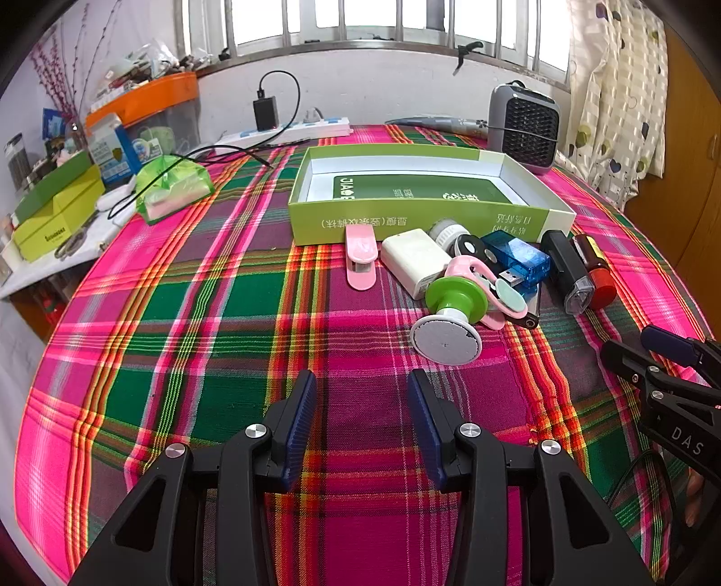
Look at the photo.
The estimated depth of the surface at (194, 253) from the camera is 20 cm.
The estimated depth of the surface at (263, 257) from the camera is 19 cm.
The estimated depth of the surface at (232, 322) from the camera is 15 cm.
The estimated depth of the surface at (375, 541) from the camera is 8 cm.
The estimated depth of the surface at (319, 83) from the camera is 51 cm.
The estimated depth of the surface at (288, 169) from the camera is 30 cm.
